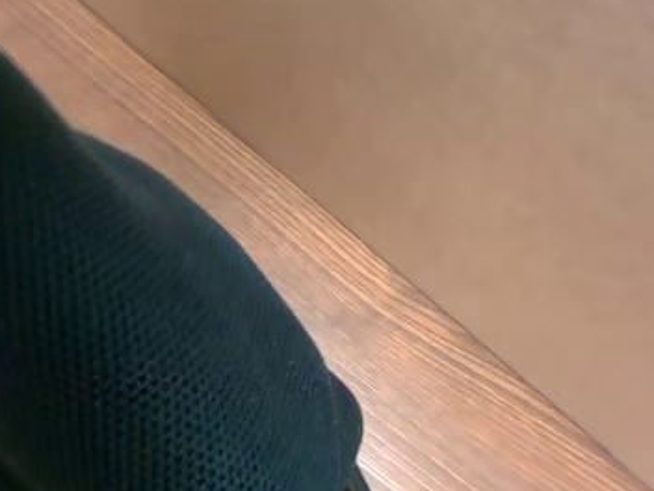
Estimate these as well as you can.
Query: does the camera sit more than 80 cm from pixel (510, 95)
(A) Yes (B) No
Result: B
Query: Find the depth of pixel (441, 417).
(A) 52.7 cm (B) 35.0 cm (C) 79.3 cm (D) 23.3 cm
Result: A
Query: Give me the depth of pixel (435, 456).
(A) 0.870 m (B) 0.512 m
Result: B
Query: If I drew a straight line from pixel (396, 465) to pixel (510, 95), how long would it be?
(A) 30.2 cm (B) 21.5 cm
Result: A
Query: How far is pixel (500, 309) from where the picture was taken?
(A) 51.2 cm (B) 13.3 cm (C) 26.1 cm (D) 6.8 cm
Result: A
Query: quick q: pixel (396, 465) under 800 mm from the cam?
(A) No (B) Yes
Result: B
